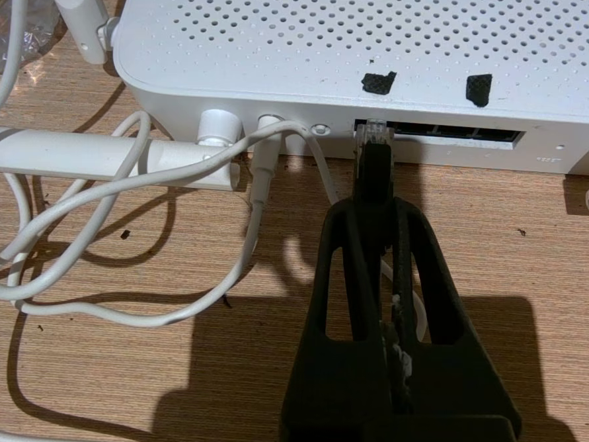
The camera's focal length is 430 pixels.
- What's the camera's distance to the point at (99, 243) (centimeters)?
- 16.1 centimeters from the camera.
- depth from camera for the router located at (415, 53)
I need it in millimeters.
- The camera is 137 millimeters from the router located at (415, 53).
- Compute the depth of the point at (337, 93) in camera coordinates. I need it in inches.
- About 5.3 inches from the camera.
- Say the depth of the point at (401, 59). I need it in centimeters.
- 13.7 centimeters, roughly.
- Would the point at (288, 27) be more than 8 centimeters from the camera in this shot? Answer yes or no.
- yes
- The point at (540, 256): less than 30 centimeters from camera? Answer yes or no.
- yes
